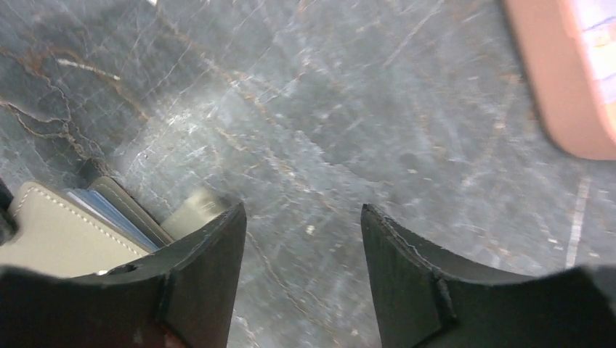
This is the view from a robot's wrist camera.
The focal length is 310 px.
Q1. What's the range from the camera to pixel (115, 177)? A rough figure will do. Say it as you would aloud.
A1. eighteen centimetres

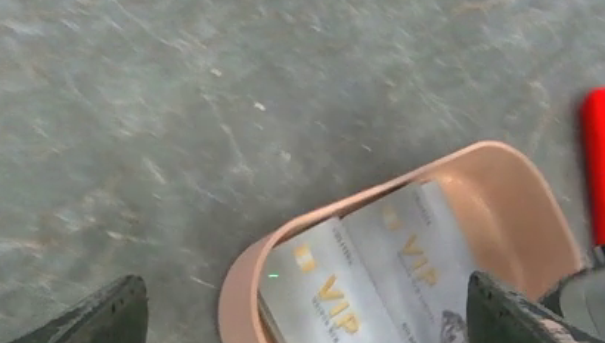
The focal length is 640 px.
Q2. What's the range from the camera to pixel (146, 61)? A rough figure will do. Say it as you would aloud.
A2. twenty-nine centimetres

